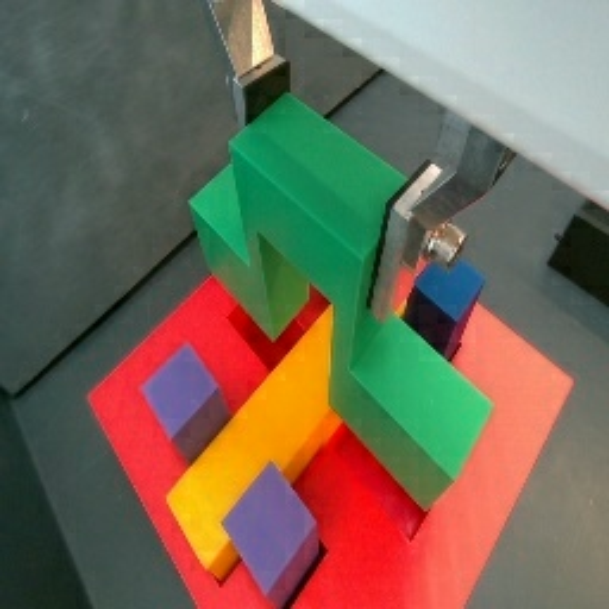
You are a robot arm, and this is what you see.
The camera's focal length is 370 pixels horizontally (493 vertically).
Operator: How far off is the spot at pixel (531, 438) from whoever took this picture? In metres, please.
Robot: 0.222 meters
Operator: How far off is the spot at pixel (286, 562) from whoever took this picture? In metres, please.
Robot: 0.155 meters
Operator: How far off is the spot at pixel (448, 517) from whoever took this picture? In metres, please.
Robot: 0.206 meters
Operator: How far off is the spot at pixel (89, 196) from whoever took this picture? In metres, please.
Robot: 0.339 meters
